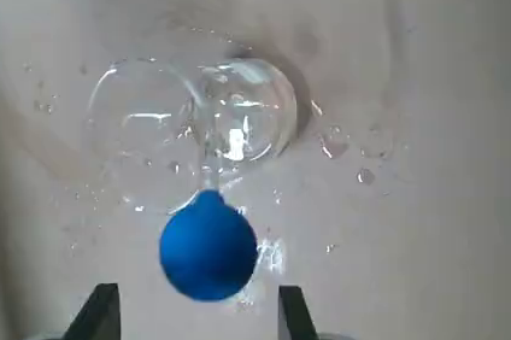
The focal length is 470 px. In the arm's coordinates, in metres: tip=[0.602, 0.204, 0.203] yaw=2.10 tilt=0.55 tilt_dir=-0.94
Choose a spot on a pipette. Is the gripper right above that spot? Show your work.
Pipette: at (207, 248)
Where the gripper would land: (201, 303)
Error right in the image: about 0.002 m
Error up in the image: about 0.019 m
Image right, in the arm's axes = (cos(yaw), sin(yaw)) = (cos(2.10), sin(2.10)) = (-0.505, 0.863)
Image up, in the arm's axes = (-sin(yaw), cos(yaw)) = (-0.863, -0.505)
Move = error right * image right + error up * image up = 0.002 * (-0.505, 0.863) + 0.019 * (-0.863, -0.505) = (-0.017, -0.008) m
Goal = tip + move = (0.602, 0.204) + (-0.017, -0.008) = (0.585, 0.196) m
Length of the move = sqrt((-0.017)^2 + (-0.008)^2) = 0.019 m
Lined up (within 0.02 m)? 0.019 < 0.02, so yes
